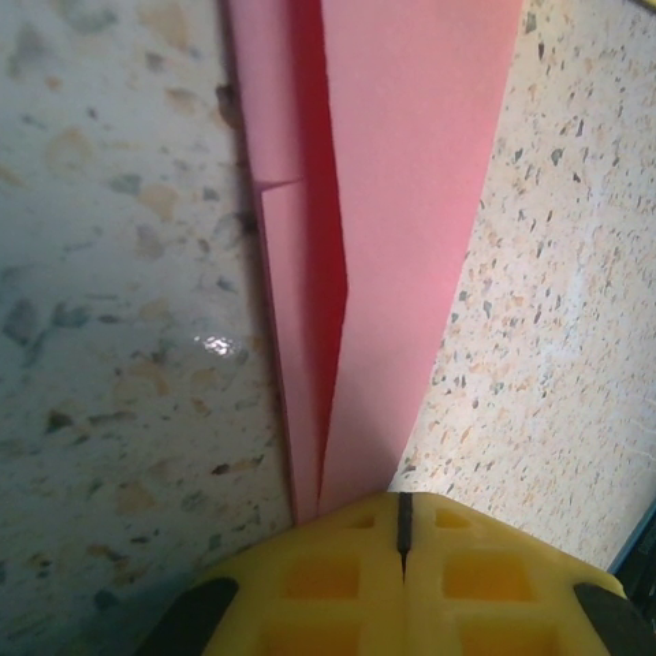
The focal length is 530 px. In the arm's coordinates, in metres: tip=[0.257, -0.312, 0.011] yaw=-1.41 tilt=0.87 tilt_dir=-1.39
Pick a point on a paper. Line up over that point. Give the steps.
Paper: pixel (373, 96)
Spot straight below the gripper: (386, 511)
Gap right in the image ≈ -0.004 m
Gap up in the image ≈ 0.069 m
Image right, in the arm's axes = (cos(yaw), sin(yaw)) = (cos(-1.41), sin(-1.41)) = (0.160, -0.987)
Image up, in the arm's axes = (-sin(yaw), cos(yaw)) = (0.987, 0.160)
Move = gap right × image right + gap up × image up = -0.004 × (0.160, -0.987) + 0.069 × (0.987, 0.160) = (0.067, 0.015) m
New position = tip + move = (0.257, -0.312) + (0.067, 0.015) = (0.324, -0.297) m
Distance to move = √(0.067² + 0.015²) = 0.069 m
Lined up already (within 0.02 m)? 0.069 ≥ 0.02, so no
